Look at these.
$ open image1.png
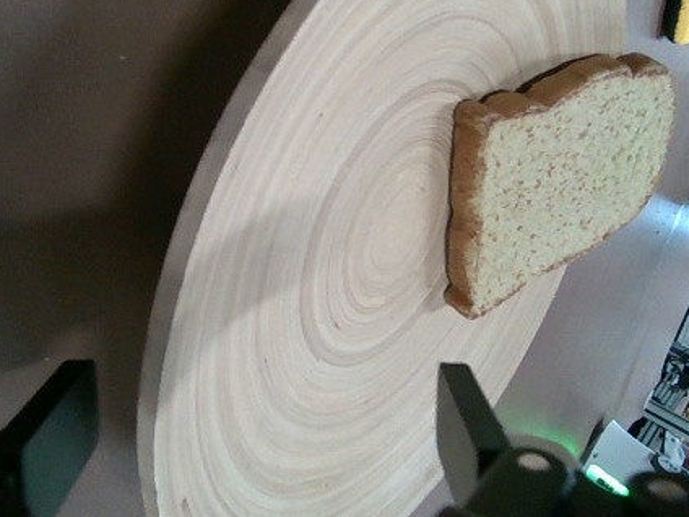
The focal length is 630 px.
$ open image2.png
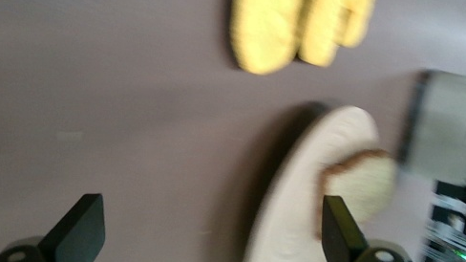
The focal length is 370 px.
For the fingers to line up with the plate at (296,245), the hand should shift 0.091 m right.
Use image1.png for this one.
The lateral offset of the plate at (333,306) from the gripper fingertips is 0.022 m right.
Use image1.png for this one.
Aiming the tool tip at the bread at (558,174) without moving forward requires 0.135 m right and 0.045 m up.
